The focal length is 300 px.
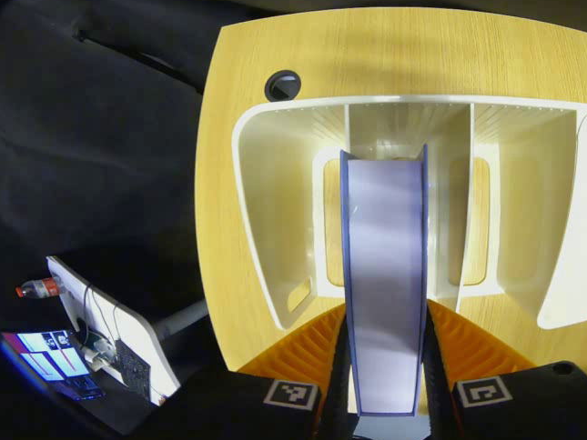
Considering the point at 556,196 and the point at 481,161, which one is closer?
the point at 556,196

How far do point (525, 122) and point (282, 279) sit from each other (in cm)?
27.1

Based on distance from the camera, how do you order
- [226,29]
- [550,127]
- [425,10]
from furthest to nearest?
[226,29] → [425,10] → [550,127]

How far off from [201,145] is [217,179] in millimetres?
66

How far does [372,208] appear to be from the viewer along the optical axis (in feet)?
0.406

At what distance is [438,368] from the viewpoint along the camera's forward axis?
0.085 m

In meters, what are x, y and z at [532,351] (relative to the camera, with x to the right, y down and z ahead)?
(0.342, 0.260, 0.300)

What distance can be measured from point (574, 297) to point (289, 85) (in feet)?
1.412

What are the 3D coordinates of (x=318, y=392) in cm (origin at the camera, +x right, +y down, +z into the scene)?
(0.2, 6.0, 7.6)

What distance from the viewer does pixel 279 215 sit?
0.271 m

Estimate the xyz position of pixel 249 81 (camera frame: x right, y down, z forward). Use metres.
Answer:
(-0.075, -0.214, 0.369)

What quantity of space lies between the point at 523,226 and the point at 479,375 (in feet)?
0.784

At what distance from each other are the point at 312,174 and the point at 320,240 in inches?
3.67

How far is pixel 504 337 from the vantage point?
0.312 m

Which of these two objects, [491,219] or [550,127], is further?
[491,219]

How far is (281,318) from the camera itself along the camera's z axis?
25.8cm

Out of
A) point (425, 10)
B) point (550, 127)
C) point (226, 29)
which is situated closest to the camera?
point (550, 127)

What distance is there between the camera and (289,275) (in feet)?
0.949

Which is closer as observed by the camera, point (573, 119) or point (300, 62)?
point (573, 119)

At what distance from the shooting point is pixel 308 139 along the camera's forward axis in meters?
0.304

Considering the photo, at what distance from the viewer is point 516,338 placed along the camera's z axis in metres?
0.306

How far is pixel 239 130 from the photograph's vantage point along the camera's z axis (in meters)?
0.197

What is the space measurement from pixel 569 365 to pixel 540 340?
1.324ft
